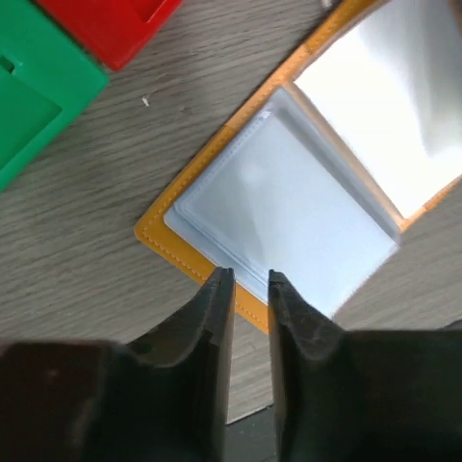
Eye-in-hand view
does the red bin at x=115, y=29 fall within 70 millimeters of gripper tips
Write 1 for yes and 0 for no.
0
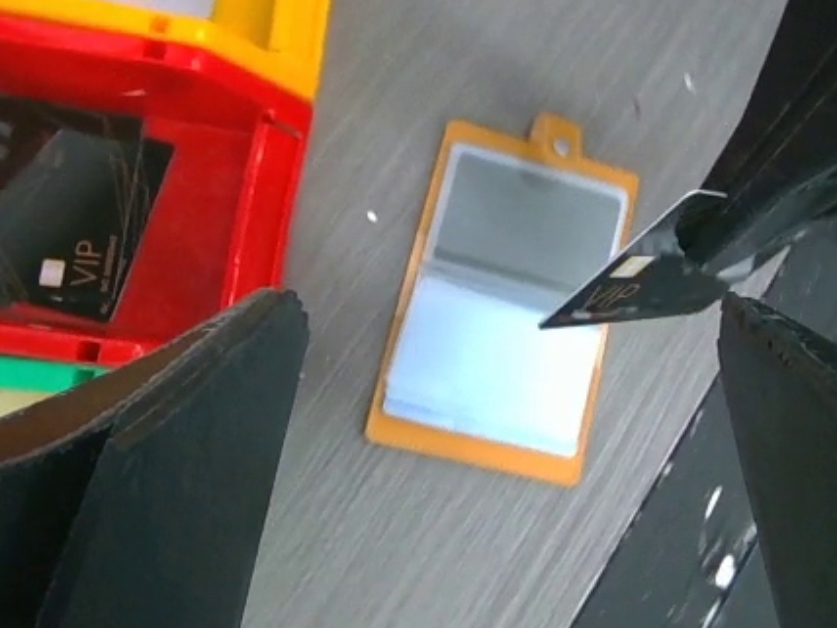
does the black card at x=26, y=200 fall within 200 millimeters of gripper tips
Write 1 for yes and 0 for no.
0
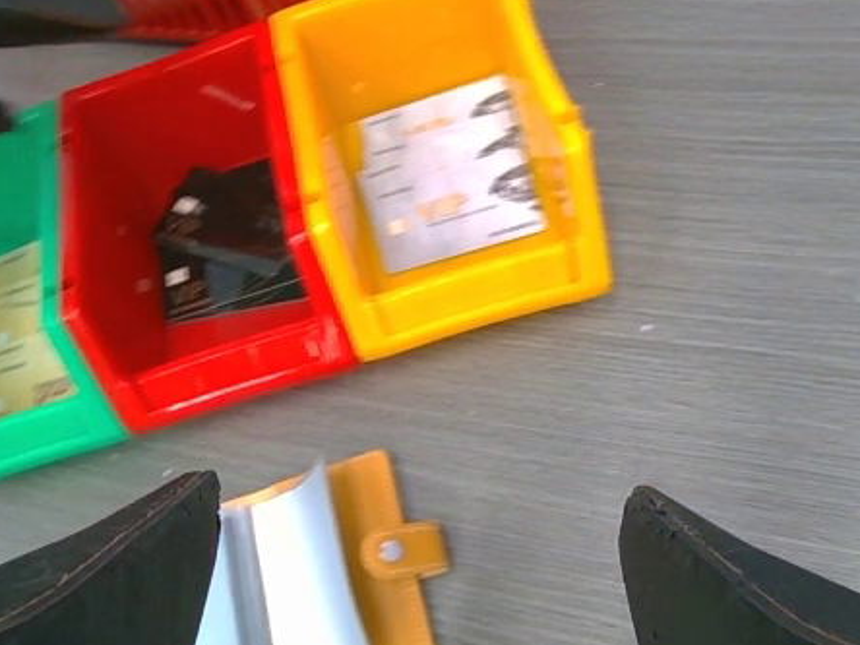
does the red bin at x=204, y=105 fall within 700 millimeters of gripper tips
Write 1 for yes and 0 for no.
1
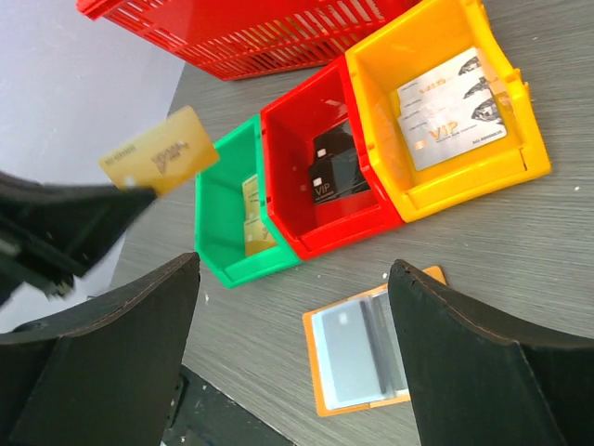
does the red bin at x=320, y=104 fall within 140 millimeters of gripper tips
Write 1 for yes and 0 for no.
0
